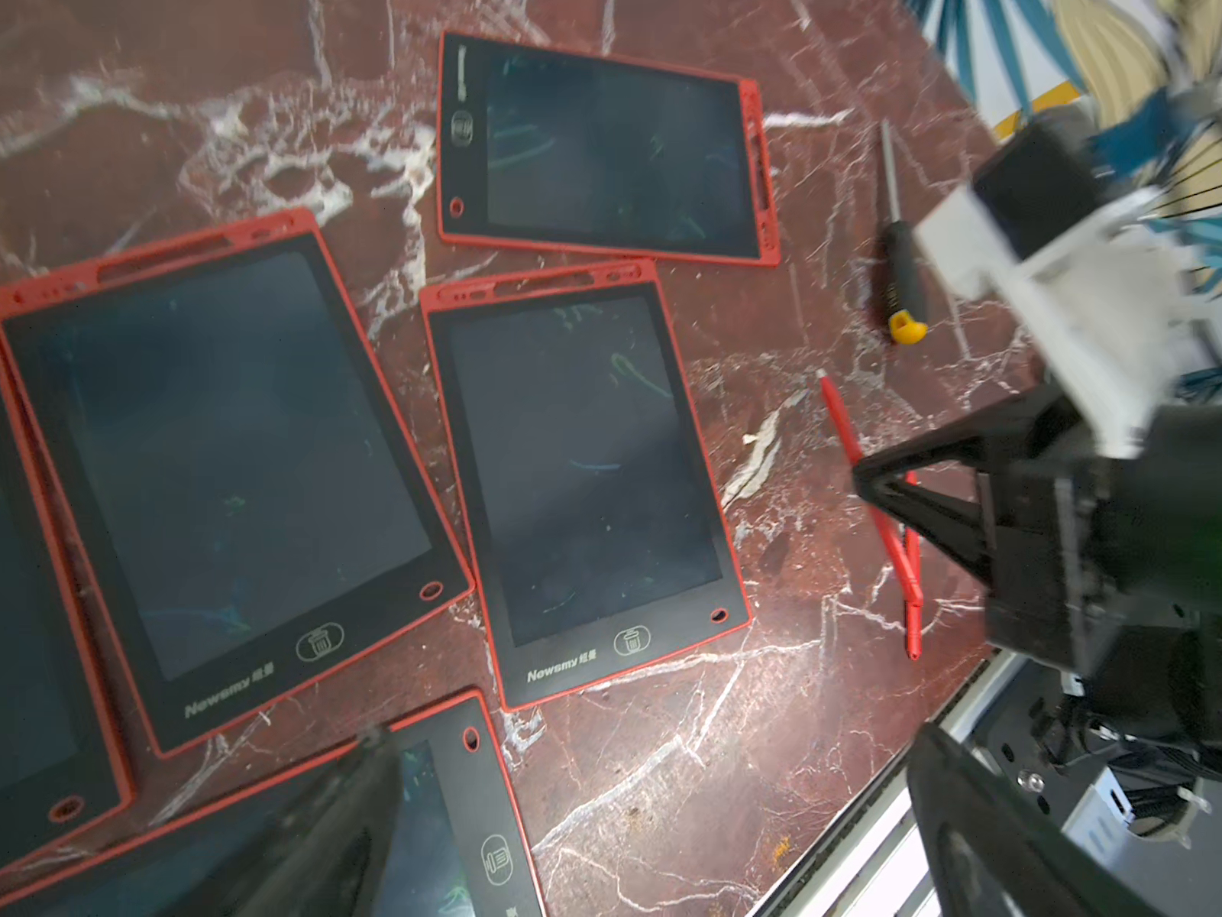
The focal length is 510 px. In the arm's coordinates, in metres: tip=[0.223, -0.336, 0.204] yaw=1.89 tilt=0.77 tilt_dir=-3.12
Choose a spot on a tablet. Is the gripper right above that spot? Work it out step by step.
Tablet: pixel (601, 539)
Going straight down, the gripper lands at: (555, 651)
Gap right in the image ≈ 0.023 m
Gap up in the image ≈ 0.054 m
Image right, in the arm's axes = (cos(yaw), sin(yaw)) = (cos(1.89), sin(1.89)) = (-0.314, 0.949)
Image up, in the arm's axes = (-sin(yaw), cos(yaw)) = (-0.949, -0.314)
Move = gap right × image right + gap up × image up = 0.023 × (-0.314, 0.949) + 0.054 × (-0.949, -0.314) = (-0.058, 0.005) m
Goal = tip + move = (0.223, -0.336) + (-0.058, 0.005) = (0.165, -0.331) m
Distance to move = √((-0.058)² + 0.005²) = 0.058 m
Lined up (within 0.02 m)? 0.058 ≥ 0.02, so no
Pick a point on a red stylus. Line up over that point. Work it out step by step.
Red stylus: pixel (901, 552)
Going straight down, the gripper lands at: (555, 651)
Gap right in the image ≈ 0.215 m
Gap up in the image ≈ 0.052 m
Image right, in the arm's axes = (cos(yaw), sin(yaw)) = (cos(1.89), sin(1.89)) = (-0.314, 0.949)
Image up, in the arm's axes = (-sin(yaw), cos(yaw)) = (-0.949, -0.314)
Move = gap right × image right + gap up × image up = 0.215 × (-0.314, 0.949) + 0.052 × (-0.949, -0.314) = (-0.117, 0.188) m
Goal = tip + move = (0.223, -0.336) + (-0.117, 0.188) = (0.106, -0.148) m
Distance to move = √((-0.117)² + 0.188²) = 0.221 m
Lined up before moving (within 0.02 m)? 0.221 ≥ 0.02, so no
